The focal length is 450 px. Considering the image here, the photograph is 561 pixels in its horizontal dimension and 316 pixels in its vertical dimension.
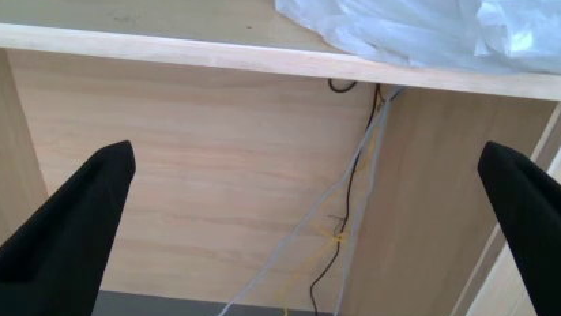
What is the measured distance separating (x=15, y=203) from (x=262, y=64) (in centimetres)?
87.7

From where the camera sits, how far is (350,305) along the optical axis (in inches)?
41.62

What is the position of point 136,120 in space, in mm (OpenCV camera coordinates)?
(-312, -80, 951)

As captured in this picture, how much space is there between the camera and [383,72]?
324 mm

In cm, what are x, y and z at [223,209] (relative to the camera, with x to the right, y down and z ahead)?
(-14.0, 12.4, 106.7)

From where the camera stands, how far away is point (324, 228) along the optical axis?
1.07m

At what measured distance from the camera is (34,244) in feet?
0.29

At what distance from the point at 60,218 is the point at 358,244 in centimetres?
97.3

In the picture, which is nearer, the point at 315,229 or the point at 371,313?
the point at 371,313

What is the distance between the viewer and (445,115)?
23.13 inches

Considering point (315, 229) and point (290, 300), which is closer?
point (315, 229)

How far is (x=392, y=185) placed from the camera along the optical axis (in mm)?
797

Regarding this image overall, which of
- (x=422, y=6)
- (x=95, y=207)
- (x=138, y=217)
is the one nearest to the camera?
(x=95, y=207)

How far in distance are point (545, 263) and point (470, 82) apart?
246 mm

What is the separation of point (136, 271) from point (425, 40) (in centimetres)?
110.9

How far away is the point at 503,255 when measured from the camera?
41.4 centimetres

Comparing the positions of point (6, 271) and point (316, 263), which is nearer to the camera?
point (6, 271)

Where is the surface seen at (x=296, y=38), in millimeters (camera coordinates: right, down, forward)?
(11, -90, 338)

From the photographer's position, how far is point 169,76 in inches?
35.23

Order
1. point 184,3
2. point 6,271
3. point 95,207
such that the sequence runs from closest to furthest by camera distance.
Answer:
point 6,271, point 95,207, point 184,3

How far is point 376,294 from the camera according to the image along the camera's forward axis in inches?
33.35

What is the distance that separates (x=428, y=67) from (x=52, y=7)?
11.54 inches

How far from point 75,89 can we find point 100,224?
2.997 feet
